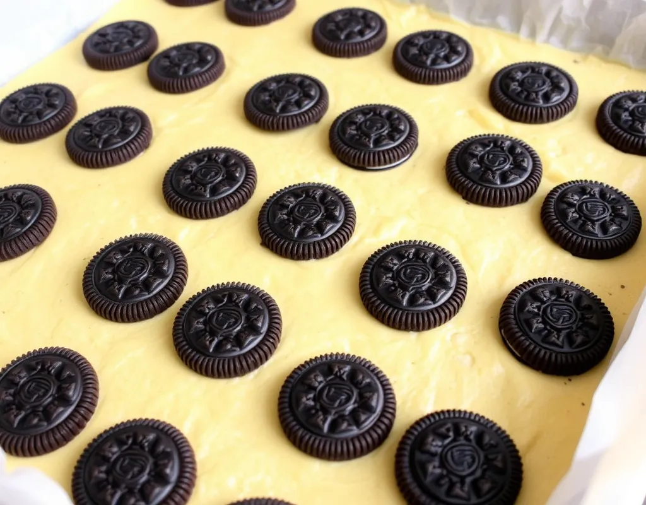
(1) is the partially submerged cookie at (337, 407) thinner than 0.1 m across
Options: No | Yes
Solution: Yes
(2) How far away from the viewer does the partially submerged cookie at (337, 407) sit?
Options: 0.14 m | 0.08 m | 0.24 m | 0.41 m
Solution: 0.41 m
